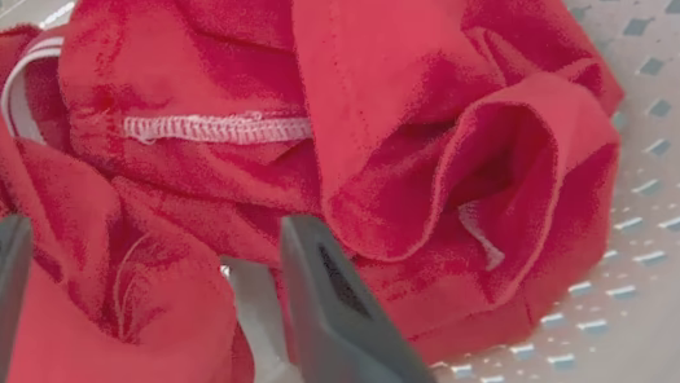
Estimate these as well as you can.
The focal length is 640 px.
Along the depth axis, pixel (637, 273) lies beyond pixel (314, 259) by 74 mm.
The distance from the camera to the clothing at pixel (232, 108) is 177 mm.
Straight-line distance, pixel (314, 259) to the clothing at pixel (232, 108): 88 mm.
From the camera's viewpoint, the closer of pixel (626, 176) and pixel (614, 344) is pixel (614, 344).
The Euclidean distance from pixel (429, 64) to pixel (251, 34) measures 49 mm.
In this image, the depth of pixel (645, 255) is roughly 179 mm.
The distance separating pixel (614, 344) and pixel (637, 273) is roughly 22 mm.
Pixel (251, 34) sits 179 mm from the camera.
